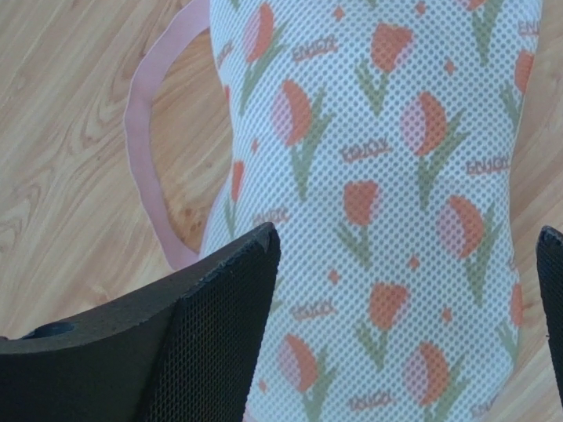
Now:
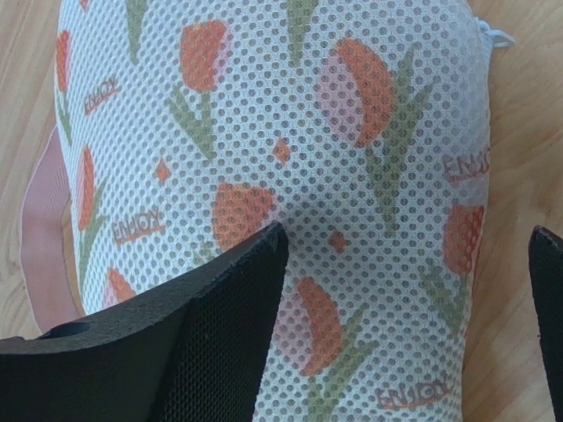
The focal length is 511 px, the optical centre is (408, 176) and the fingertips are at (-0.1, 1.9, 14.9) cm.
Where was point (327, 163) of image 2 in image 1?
[448, 18]
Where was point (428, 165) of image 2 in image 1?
[509, 25]
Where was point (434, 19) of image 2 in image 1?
out of view
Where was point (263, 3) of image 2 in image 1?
out of view
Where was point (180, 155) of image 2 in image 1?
[353, 4]
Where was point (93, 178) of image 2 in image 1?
[273, 22]
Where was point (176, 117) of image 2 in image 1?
out of view
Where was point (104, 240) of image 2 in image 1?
[282, 61]
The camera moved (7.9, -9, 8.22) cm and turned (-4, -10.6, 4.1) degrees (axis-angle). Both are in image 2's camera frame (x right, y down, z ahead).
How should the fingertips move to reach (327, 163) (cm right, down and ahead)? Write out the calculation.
Same point in image 1: (448, 18)
Lens distortion: small
With the camera's turn undone = (448, 18) rotated by (4, 10.6, -4.1) degrees = (534, -34)
Shift in x = 534 - 327 = 207 px
Pixels from centre = 534 - 408 = 126 px
Depth = (focal length * move right - pixels from centre * move ahead) / shift = (511 * 7.9 - 126 * 8.22) / 207 = (4036.9 - 1035.72) / 207 = 3001.18 / 207 = 14.5 cm
Right of the camera = (x - centre x) * depth / focal length = (327 - 408) * 14.5 / 511 = -2.3 cm
Down from the camera = (y - centre y) * depth / focal length = (163 - 176) * 14.5 / 511 = -0.4 cm
Offset = (right, down, depth) - fingertips = (-2.3, -0.4, 14.5) - (-0.1, 1.9, 14.9) = (-2.2, -2.3, -0.4) cm
If I closed now, would that point be between the fingertips? maybe
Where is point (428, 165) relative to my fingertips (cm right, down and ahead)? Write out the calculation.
Same point in image 1: (509, 25)
Lens distortion: small
With the camera's turn undone = (509, 25) rotated by (4, 10.6, -4.1) degrees = (602, -35)
Shift in y = -35 - 165 = -200 px
Pixels from centre = -35 - 176 = -211 px
Depth = (focal length * move down - pixels from centre * move ahead) / shift = (511 * (-9) - (-211) * 8.22) / (-200) = (-4599 - (-1734.42)) / (-200) = -2864.58 / (-200) = 14.3 cm
Right of the camera = (x - centre x) * depth / focal length = (428 - 408) * 14.3 / 511 = 0.6 cm
Down from the camera = (y - centre y) * depth / focal length = (165 - 176) * 14.3 / 511 = -0.3 cm
Offset = (right, down, depth) - fingertips = (0.6, -0.3, 14.3) - (-0.1, 1.9, 14.9) = (0.7, -2.2, -0.6) cm
If I closed now, would that point be between the fingertips? no
